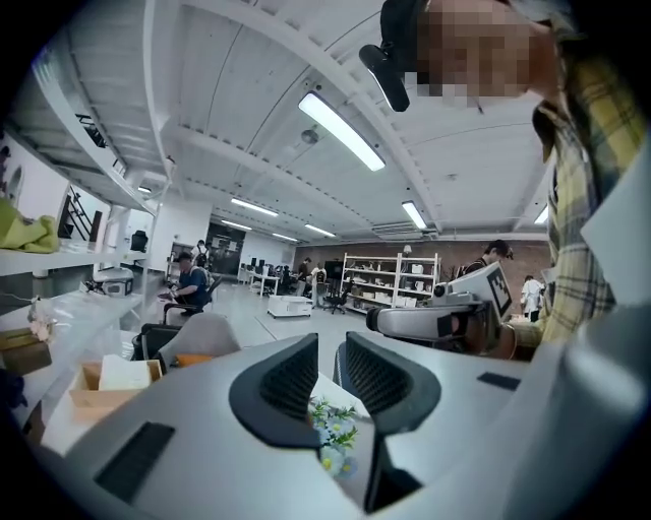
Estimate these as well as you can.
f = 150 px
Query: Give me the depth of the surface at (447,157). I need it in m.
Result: 1.614
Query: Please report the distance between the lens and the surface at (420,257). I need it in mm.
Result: 3939
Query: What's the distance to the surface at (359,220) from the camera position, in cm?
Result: 426.7
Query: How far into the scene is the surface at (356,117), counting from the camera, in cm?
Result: 140.7
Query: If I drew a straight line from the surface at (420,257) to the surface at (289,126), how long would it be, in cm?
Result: 423.9
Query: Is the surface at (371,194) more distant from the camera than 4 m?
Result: No.
